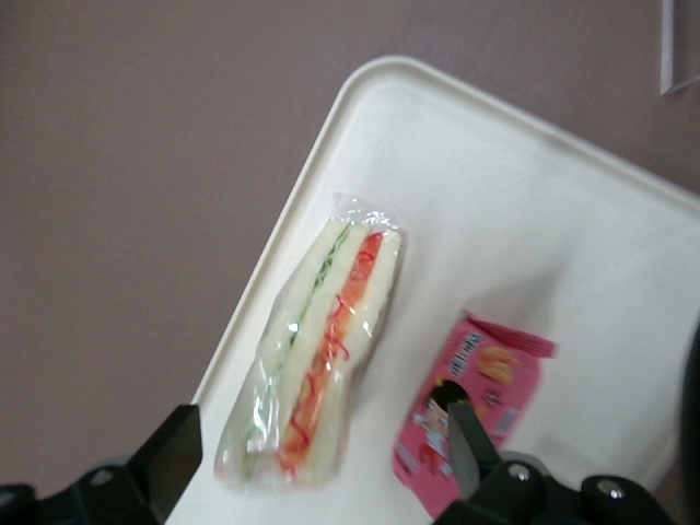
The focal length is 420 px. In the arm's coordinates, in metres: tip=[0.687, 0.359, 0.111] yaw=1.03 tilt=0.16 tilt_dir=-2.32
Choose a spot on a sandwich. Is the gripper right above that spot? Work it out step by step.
Sandwich: at (317, 356)
Spot straight below the gripper: (349, 367)
Offset right in the picture: about -0.014 m
Offset up in the picture: about 0.007 m
Picture right, in the arm's axes = (cos(yaw), sin(yaw)) = (cos(1.03), sin(1.03)) = (0.515, 0.857)
Picture up, in the arm's axes = (-sin(yaw), cos(yaw)) = (-0.857, 0.515)
Move = offset right * picture right + offset up * picture up = -0.014 * (0.515, 0.857) + 0.007 * (-0.857, 0.515) = (-0.013, -0.008) m
New position = tip + move = (0.687, 0.359) + (-0.013, -0.008) = (0.674, 0.351) m
Length of the move = sqrt((-0.013)^2 + (-0.008)^2) = 0.015 m
Lined up (within 0.02 m)? 0.015 < 0.02, so yes
